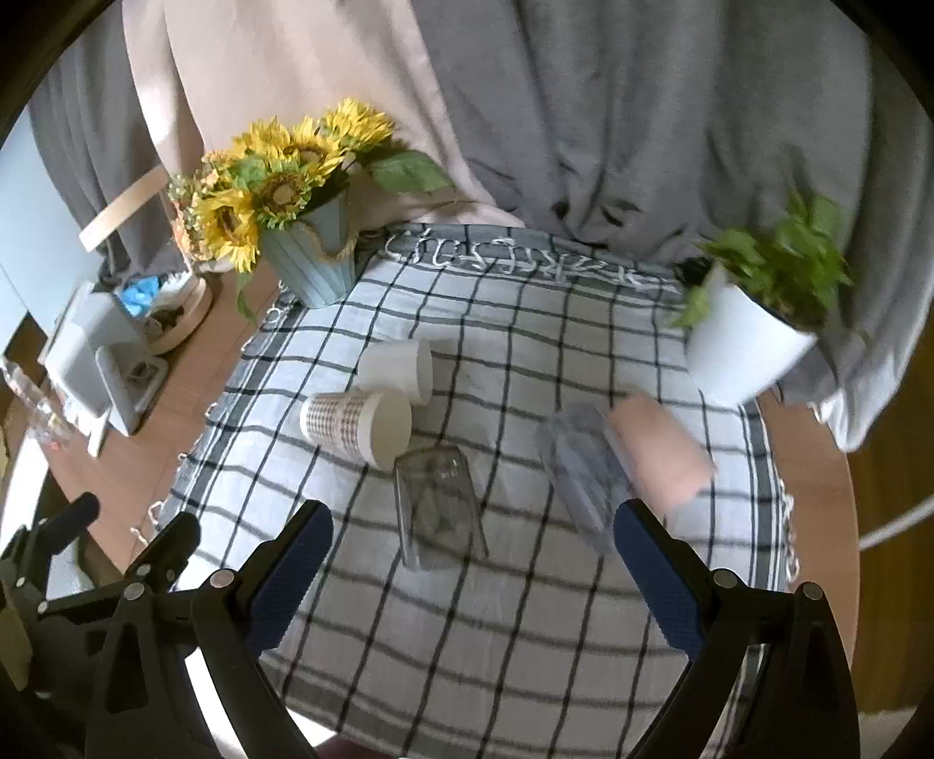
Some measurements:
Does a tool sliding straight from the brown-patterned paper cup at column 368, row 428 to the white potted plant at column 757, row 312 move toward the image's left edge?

No.

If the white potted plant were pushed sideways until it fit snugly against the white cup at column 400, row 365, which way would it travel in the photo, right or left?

Left.

